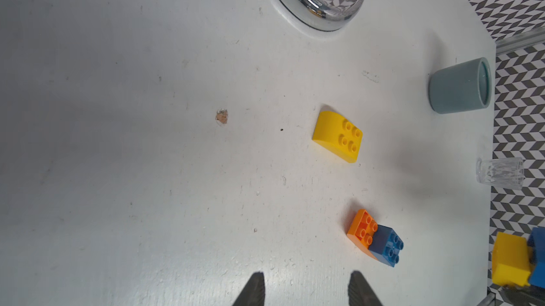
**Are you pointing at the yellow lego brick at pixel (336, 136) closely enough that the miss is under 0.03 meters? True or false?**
False

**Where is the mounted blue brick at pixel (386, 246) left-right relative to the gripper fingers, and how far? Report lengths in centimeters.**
right 10.7

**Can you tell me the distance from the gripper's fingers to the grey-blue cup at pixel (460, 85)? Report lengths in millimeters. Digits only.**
407

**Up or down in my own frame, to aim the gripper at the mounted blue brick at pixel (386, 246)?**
down

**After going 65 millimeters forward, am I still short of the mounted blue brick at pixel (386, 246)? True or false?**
True

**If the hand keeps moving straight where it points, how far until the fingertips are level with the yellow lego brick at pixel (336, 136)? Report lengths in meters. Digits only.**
0.150

